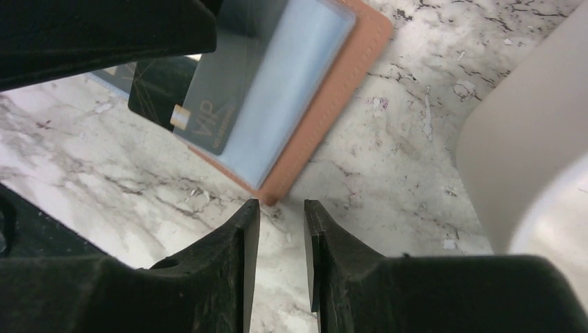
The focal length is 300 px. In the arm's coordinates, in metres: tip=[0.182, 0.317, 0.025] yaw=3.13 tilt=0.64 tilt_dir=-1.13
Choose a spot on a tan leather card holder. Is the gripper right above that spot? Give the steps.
Tan leather card holder: at (368, 38)
Where the gripper would land: (291, 194)
Offset right in the image ≈ 0.036 m
Offset up in the image ≈ 0.075 m
Image right, in the arm's axes = (cos(yaw), sin(yaw)) = (cos(3.13), sin(3.13)) = (-1.000, 0.012)
Image up, in the arm's axes = (-sin(yaw), cos(yaw)) = (-0.012, -1.000)
Move = offset right × image right + offset up × image up = 0.036 × (-1.000, 0.012) + 0.075 × (-0.012, -1.000) = (-0.037, -0.075) m
Target = tip + move = (0.182, 0.317) + (-0.037, -0.075) = (0.145, 0.242) m
Distance to move = √((-0.037)² + (-0.075)²) = 0.084 m
Lined up (within 0.02 m)? 0.084 ≥ 0.02, so no
